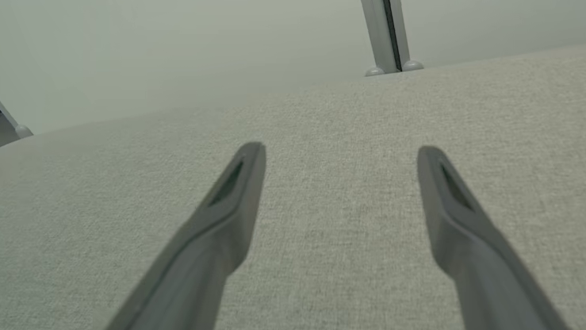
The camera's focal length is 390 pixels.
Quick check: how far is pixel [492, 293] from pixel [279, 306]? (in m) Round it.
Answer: ~0.16 metres
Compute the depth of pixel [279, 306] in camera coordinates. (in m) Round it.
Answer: ~0.21 metres
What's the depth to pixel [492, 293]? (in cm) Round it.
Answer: ~6 centimetres
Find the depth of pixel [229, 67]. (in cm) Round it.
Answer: ~80 centimetres
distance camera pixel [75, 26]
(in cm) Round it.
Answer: ~85 centimetres
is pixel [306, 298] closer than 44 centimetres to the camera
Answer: yep
